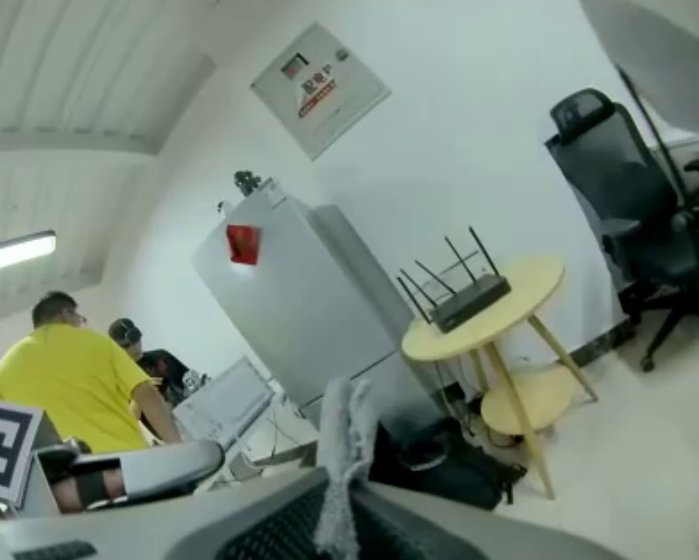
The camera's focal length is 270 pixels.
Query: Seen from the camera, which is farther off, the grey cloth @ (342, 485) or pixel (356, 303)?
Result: Pixel (356, 303).
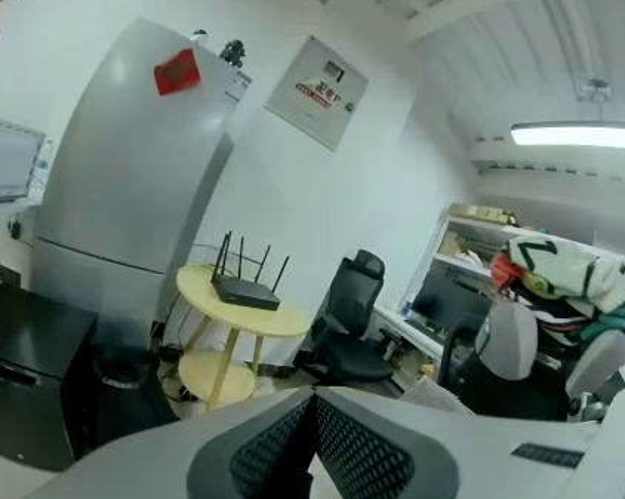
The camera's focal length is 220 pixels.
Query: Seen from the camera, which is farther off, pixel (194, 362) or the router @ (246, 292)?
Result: Pixel (194, 362).
